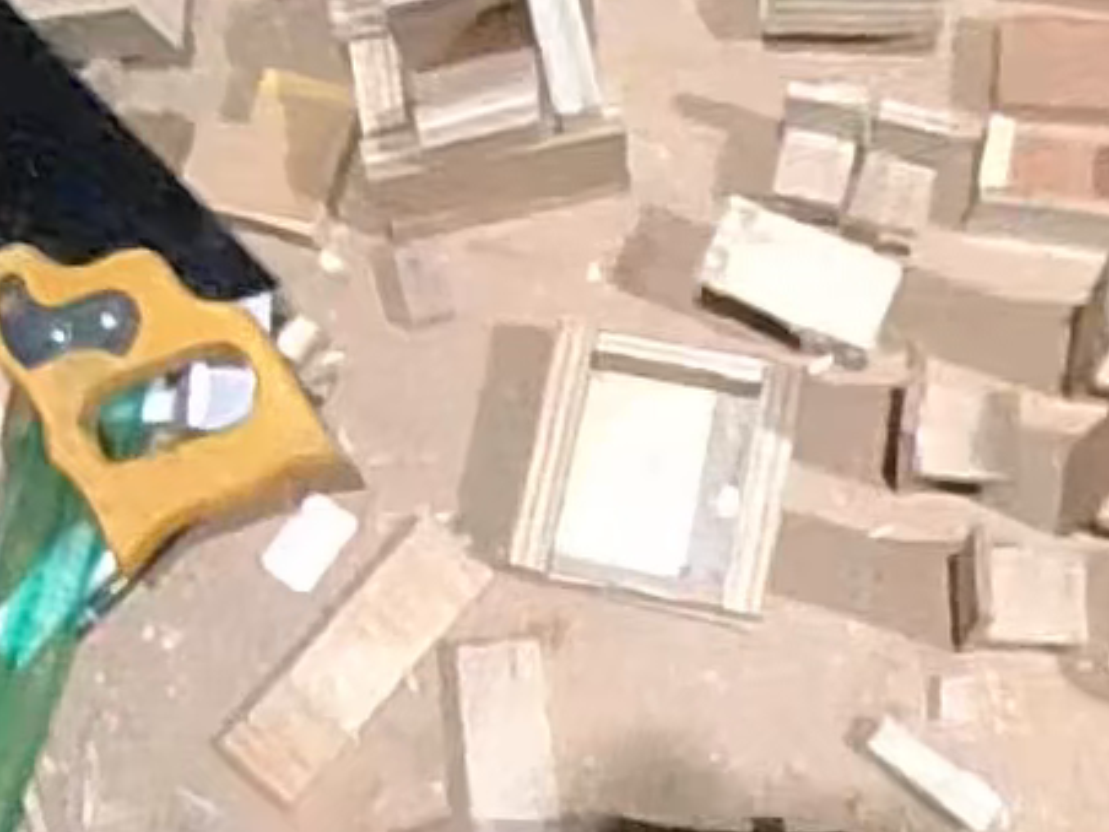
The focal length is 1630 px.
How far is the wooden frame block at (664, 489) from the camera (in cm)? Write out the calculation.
Opposite edges: (535, 446), (783, 496)
Real span ≈ 9.6 cm
Span in the image = sqrt((783 - 535)^2 + (496 - 446)^2) = 253 px
Depth = focal length * real span / span in the image = 1630 * 9.6 / 253 = 61.8 cm
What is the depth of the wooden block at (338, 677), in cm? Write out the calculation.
Opposite edges: (465, 539), (249, 781)
Real span ≈ 12.4 cm
Span in the image = sqrt((465 - 249)^2 + (781 - 539)^2) = 324 px
Depth = focal length * real span / span in the image = 1630 * 12.4 / 324 = 62.4 cm
